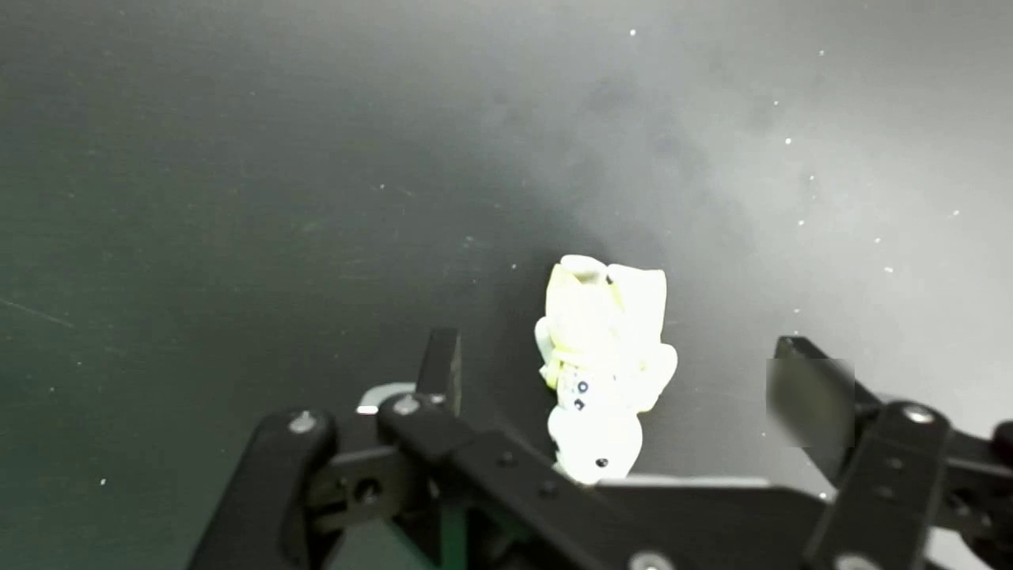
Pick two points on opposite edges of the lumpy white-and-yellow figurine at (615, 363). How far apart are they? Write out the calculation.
Actual size ≈ 4.8 cm
Edges: (540, 374), (676, 355)
Size in pixels = sqrt((676 - 540)^2 + (374 - 355)^2) = 137 px
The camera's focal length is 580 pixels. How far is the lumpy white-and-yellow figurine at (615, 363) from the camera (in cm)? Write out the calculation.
Depth = focal length * actual size / size in pixels = 580 * 4.8 / 137 = 20.3 cm
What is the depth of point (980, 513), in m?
0.113
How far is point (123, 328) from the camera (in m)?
0.218
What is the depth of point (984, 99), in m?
0.200
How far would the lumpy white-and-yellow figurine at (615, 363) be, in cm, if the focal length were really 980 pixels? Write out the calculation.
Depth = focal length * actual size / size in pixels = 980 * 4.8 / 137 = 34.3 cm
